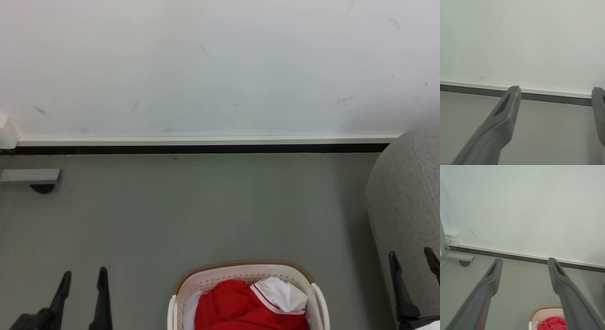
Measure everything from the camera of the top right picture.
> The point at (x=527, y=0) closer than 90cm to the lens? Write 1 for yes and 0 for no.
1
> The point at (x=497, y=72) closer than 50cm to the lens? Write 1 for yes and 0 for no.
0
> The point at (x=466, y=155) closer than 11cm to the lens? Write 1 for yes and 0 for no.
1
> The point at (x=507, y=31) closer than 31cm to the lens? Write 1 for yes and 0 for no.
0
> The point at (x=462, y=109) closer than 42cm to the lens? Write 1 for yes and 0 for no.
0
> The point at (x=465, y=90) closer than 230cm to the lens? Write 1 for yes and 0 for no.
1
